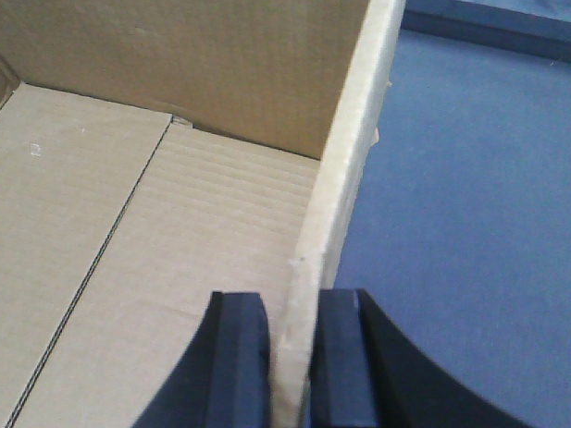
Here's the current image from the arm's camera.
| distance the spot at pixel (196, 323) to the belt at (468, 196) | 45.5 cm |
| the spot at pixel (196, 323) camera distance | 28.6 cm |
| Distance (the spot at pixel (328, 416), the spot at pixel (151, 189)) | 28.2 cm |
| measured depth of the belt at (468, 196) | 61.6 cm |
